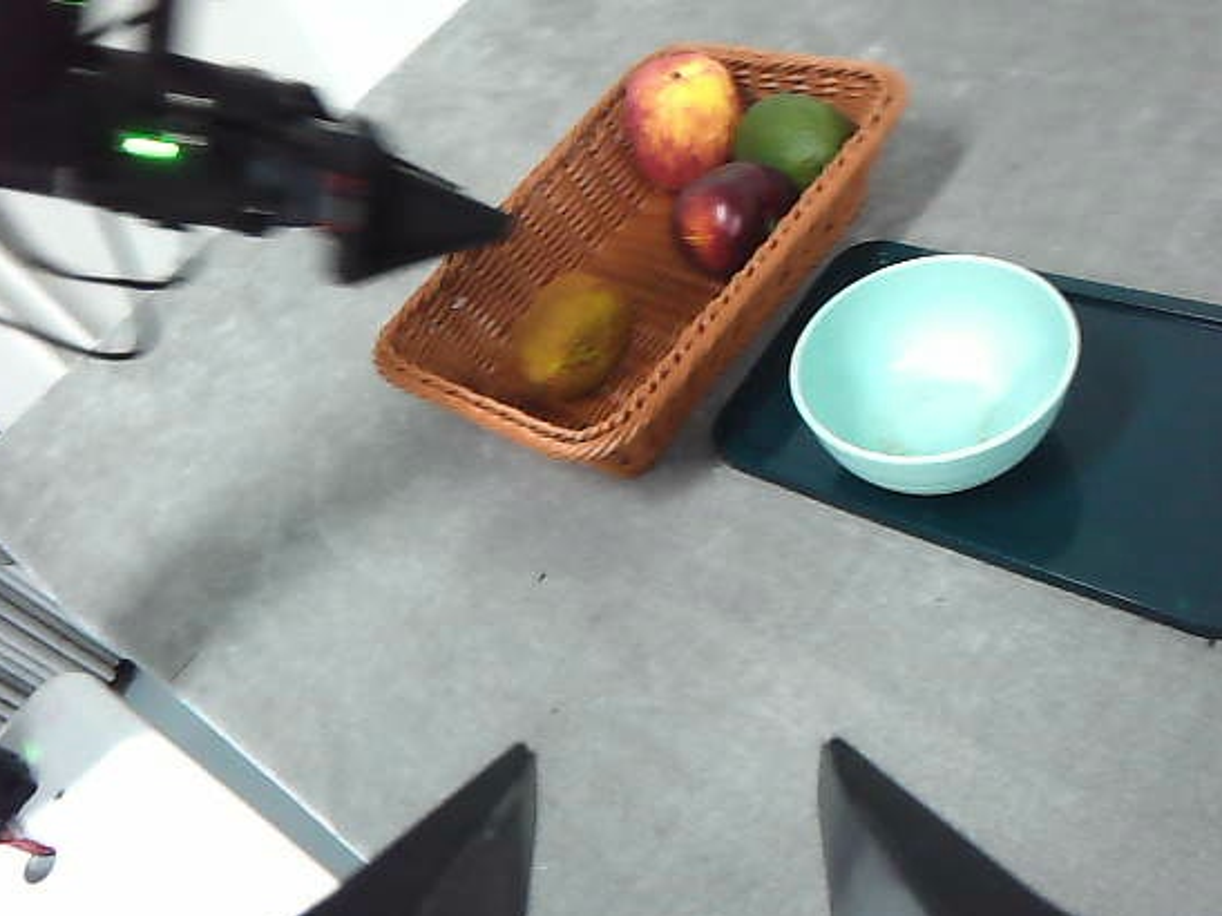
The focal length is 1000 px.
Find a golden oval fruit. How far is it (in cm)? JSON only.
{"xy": [573, 329], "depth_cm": 52.6}
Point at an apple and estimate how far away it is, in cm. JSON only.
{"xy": [682, 115], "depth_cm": 57.5}
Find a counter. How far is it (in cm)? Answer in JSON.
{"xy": [678, 604], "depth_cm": 47.3}
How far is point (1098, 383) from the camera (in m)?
0.469
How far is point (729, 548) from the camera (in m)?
0.483
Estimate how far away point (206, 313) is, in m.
0.742
